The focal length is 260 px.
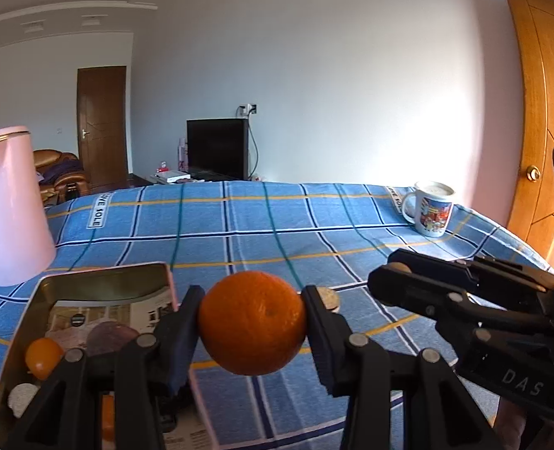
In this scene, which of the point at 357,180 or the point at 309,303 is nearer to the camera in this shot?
the point at 309,303

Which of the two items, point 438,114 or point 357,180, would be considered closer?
point 438,114

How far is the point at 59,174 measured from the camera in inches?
90.19

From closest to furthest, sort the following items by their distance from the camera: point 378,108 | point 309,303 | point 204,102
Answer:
point 309,303 → point 378,108 → point 204,102

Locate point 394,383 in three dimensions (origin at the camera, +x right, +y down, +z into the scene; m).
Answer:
(0.040, 0.051, 0.065)

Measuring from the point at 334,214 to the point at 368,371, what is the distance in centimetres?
42.1

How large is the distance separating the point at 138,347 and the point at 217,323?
0.03 metres

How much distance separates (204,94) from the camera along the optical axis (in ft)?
6.62

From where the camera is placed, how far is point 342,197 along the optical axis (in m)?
0.50

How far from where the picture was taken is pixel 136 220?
1.237 feet

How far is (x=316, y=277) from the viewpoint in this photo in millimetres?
313

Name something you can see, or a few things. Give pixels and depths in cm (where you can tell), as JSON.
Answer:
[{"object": "dark purple fruit", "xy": [110, 336], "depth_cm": 13.4}, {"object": "blue checked cloth", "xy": [259, 230], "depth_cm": 41.3}, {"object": "open tin box", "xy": [20, 342]}, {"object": "small orange fruit", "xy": [43, 356]}]

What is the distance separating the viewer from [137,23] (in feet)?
8.42

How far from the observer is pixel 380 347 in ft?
0.24

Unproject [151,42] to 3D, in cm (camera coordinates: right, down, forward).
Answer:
(-165.5, -257.0, 251.5)

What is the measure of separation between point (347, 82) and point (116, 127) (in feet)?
12.71

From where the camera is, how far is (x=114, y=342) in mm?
132

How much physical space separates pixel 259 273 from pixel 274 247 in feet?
0.88
